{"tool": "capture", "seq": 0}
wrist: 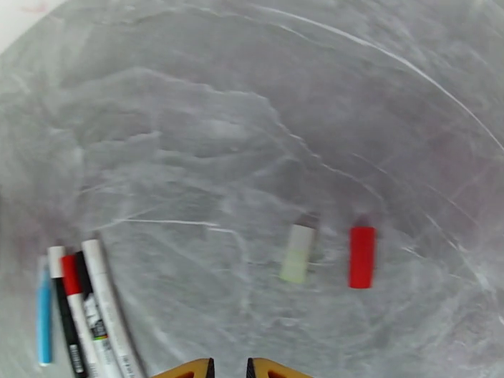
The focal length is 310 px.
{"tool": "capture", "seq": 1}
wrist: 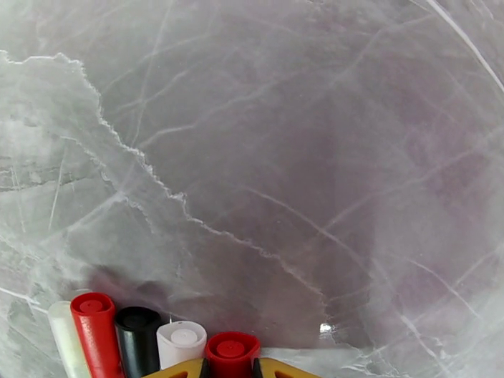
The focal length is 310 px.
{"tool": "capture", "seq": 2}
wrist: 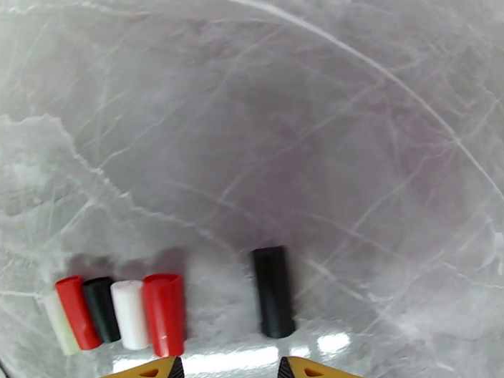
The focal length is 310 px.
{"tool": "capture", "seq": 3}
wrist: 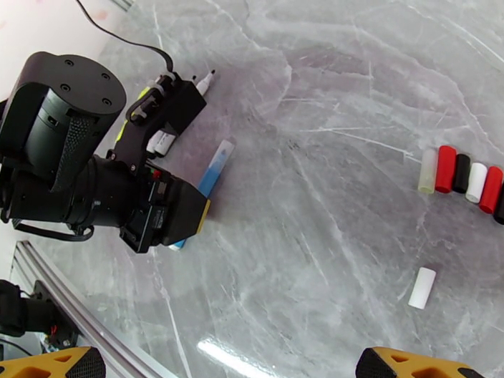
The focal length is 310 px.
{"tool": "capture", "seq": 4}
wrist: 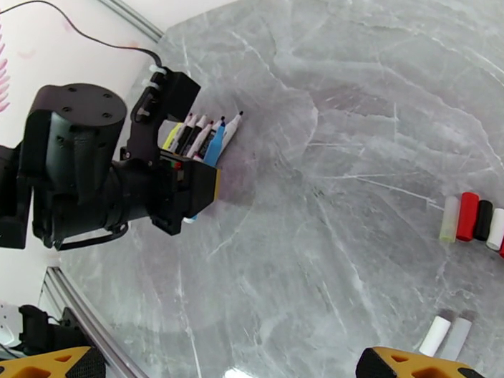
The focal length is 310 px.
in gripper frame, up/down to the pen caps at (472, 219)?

0.2 cm up

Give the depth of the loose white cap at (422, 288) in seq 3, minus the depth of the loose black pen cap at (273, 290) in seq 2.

7.0 cm

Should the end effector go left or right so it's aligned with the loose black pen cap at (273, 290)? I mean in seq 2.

right

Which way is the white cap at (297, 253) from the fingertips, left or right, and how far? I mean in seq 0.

4.3 cm to the right

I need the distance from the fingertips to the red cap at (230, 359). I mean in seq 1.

0.8 cm

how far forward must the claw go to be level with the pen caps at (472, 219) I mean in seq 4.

10.3 cm

